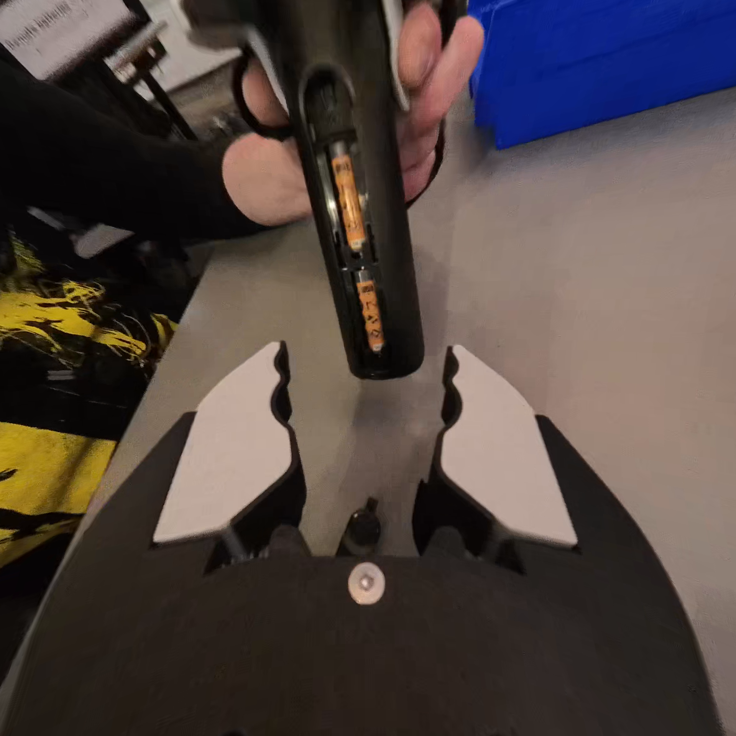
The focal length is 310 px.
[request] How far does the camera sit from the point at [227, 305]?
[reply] 0.318 m
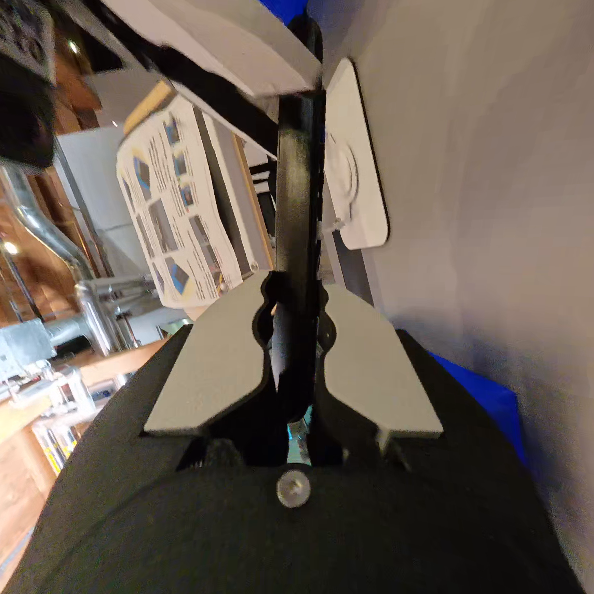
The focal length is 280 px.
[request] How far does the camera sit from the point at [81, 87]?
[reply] 4.641 m
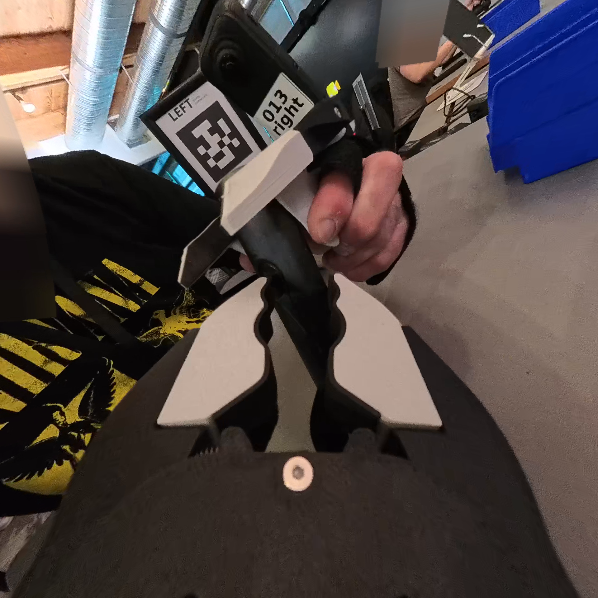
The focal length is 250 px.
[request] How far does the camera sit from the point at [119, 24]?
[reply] 2.508 m
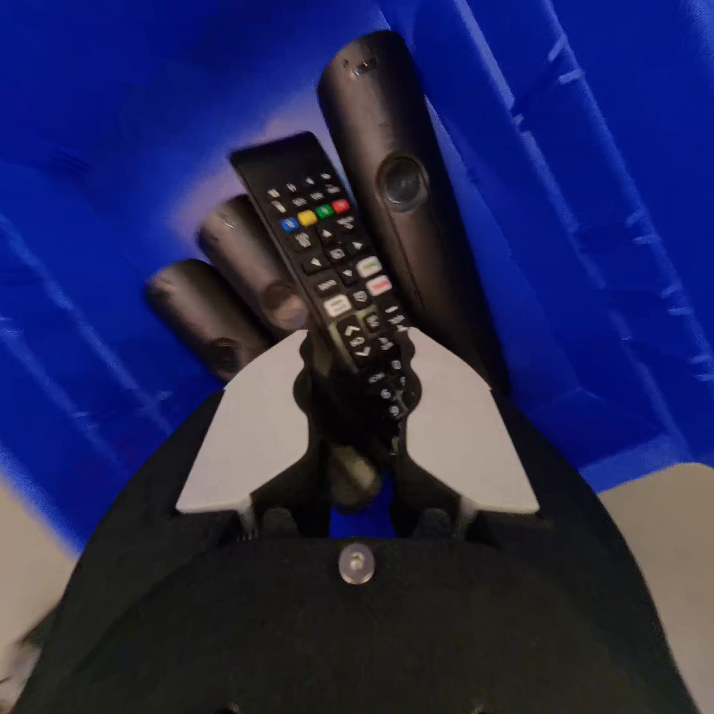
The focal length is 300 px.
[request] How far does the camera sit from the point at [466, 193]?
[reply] 0.150 m
